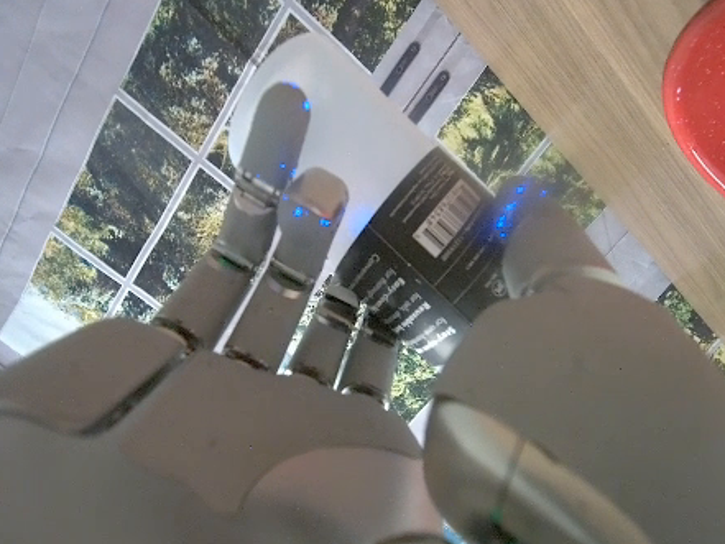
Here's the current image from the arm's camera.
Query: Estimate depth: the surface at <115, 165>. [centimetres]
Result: Its depth is about 45.8 cm.
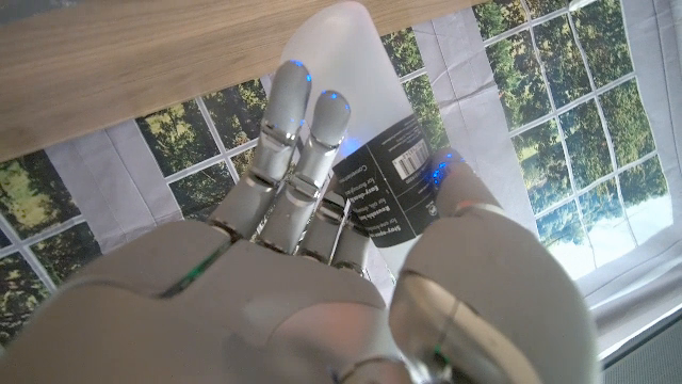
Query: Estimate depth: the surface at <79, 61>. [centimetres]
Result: Its depth is about 25.2 cm.
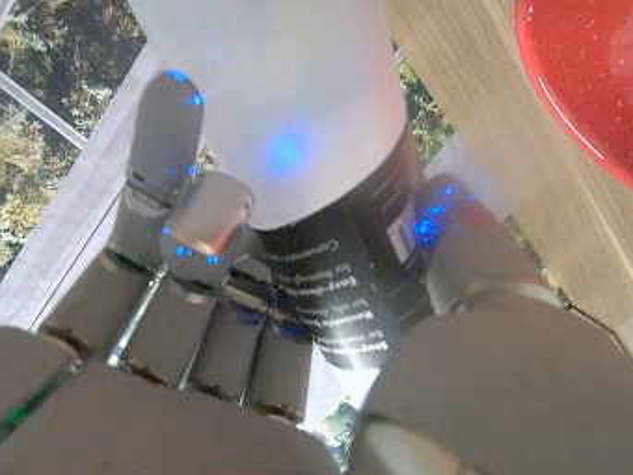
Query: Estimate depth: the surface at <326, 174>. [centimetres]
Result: Its depth is about 10.2 cm.
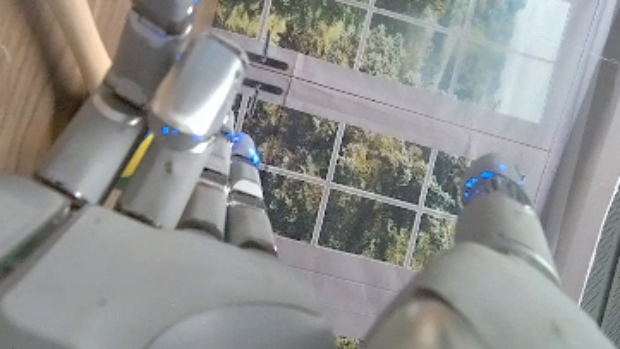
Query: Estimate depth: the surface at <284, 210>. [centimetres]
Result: Its depth is about 76.4 cm.
